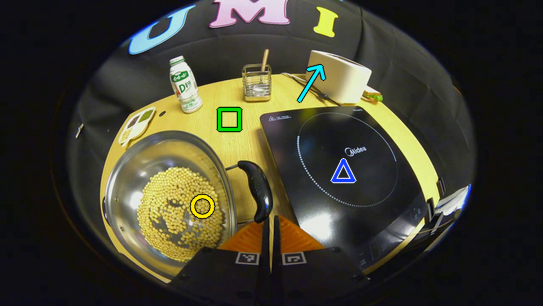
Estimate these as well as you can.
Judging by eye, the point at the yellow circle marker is 17.8 cm from the camera.
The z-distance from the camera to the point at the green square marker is 31.1 cm.
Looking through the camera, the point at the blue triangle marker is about 17.0 cm away.
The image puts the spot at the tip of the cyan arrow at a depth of 32.3 cm.
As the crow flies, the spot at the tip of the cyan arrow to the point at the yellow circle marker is 50.8 cm.
